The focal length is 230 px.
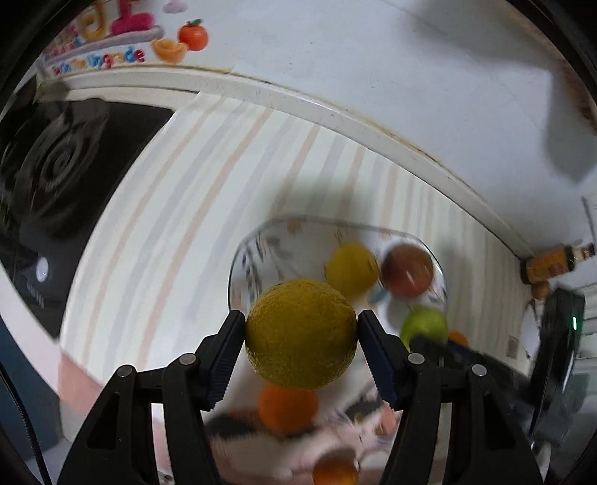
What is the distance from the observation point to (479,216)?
0.359 m

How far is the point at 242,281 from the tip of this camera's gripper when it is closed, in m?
0.114

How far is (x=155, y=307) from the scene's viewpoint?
8.60 inches

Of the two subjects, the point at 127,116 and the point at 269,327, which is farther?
the point at 127,116

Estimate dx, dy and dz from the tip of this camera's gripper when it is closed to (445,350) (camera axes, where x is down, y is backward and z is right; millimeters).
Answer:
(42, -13, 116)

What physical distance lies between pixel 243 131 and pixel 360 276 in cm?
26.0

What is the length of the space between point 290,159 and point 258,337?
10.38 inches

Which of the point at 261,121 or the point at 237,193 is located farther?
the point at 261,121

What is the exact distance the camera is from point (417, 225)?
12.72 inches

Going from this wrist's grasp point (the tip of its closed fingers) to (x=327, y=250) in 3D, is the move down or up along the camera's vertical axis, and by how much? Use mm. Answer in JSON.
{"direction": "up", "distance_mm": 39}

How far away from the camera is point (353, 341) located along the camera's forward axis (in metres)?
0.103

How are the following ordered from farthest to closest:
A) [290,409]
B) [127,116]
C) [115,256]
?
1. [127,116]
2. [115,256]
3. [290,409]

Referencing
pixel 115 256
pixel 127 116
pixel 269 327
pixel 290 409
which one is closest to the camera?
pixel 269 327

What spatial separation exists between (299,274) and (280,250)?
3.4cm

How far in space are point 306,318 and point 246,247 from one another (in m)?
0.151

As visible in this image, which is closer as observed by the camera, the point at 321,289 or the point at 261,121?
the point at 321,289

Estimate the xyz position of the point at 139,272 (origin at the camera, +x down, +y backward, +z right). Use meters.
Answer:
(0.022, -0.222, -0.190)

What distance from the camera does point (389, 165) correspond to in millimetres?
341

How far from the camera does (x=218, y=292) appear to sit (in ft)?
0.787

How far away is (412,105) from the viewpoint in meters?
0.241

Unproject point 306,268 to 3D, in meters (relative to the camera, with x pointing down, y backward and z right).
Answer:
(0.017, -0.260, 0.007)

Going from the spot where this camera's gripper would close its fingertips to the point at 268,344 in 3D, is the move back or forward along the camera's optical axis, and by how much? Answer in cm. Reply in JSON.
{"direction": "back", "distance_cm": 3.5}

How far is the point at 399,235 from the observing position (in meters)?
0.277

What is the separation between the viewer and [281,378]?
0.317ft

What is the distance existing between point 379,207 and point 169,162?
30.6 cm

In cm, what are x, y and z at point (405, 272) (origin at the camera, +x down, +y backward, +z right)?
(2.1, -23.0, 11.4)

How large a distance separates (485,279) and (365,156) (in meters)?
0.331
